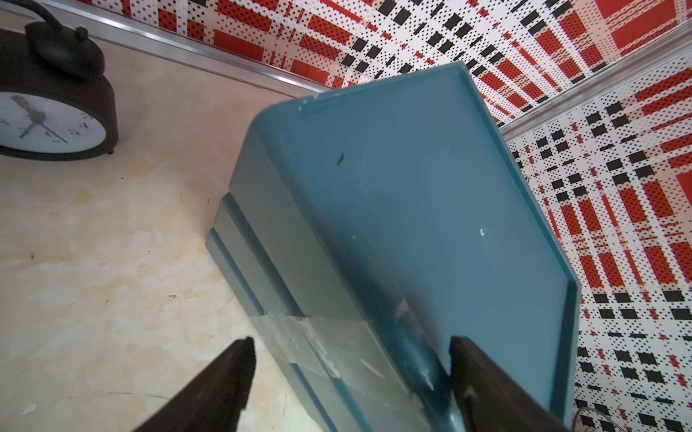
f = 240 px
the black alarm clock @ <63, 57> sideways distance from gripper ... 19.1 centimeters to the left.
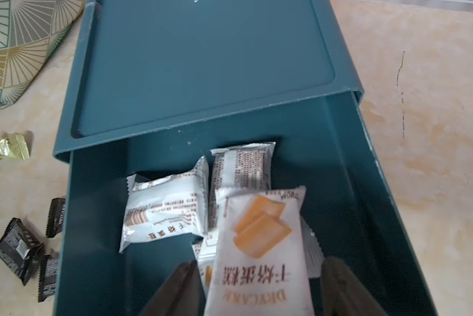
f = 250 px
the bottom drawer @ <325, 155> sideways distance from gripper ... 5.4 centimeters to the right.
